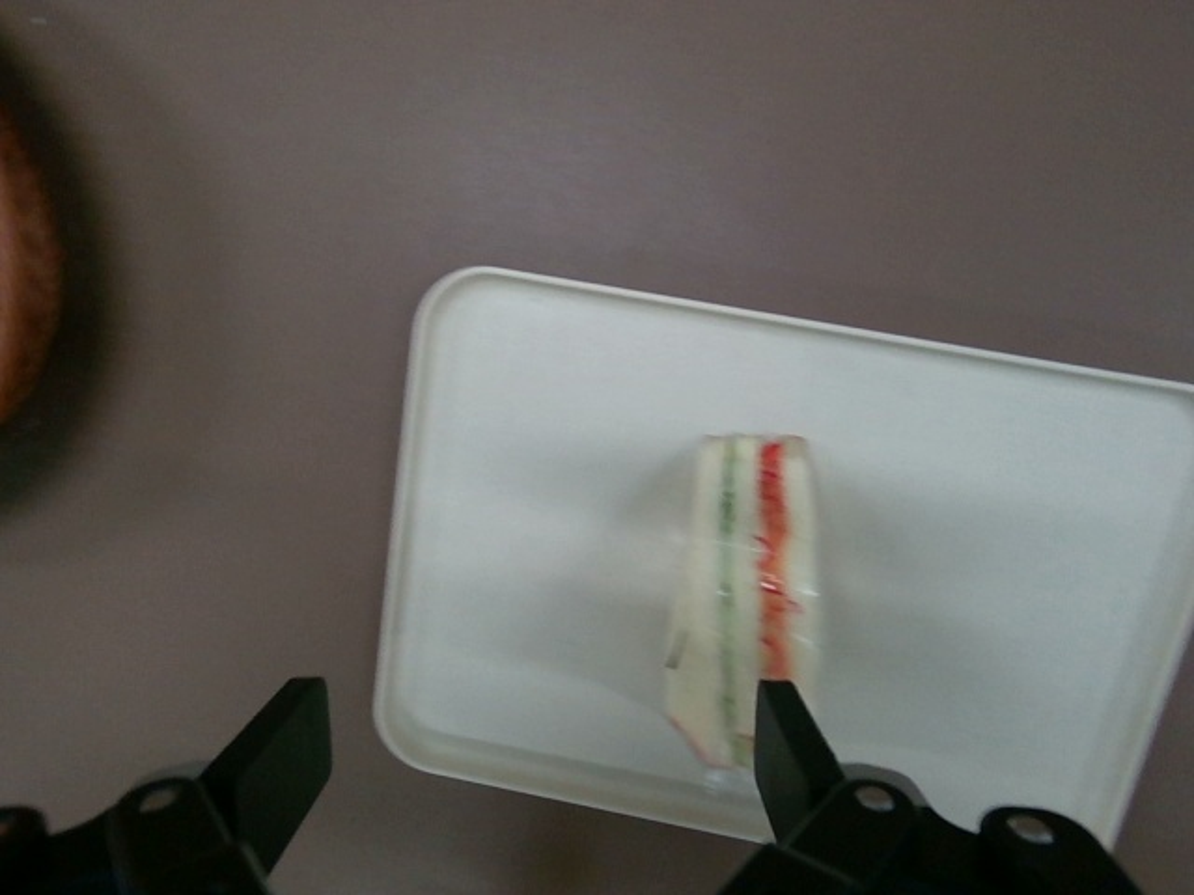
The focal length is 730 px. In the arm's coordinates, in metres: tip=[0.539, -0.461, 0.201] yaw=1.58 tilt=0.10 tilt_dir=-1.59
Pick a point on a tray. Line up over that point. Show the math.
Tray: at (543, 558)
Spot straight below the gripper: (616, 498)
Error right in the picture ≈ -0.037 m
Error up in the picture ≈ -0.032 m
Picture right, in the arm's axes = (cos(yaw), sin(yaw)) = (cos(1.58), sin(1.58)) = (-0.009, 1.000)
Picture up, in the arm's axes = (-sin(yaw), cos(yaw)) = (-1.000, -0.009)
Move = error right * picture right + error up * picture up = -0.037 * (-0.009, 1.000) + (-0.032) * (-1.000, -0.009) = (0.032, -0.037) m
New position = tip + move = (0.539, -0.461) + (0.032, -0.037) = (0.571, -0.498) m
Length of the move = sqrt(0.032^2 + (-0.037)^2) = 0.049 m
Lined up to begin with (within 0.02 m)? 0.049 >= 0.02, so no
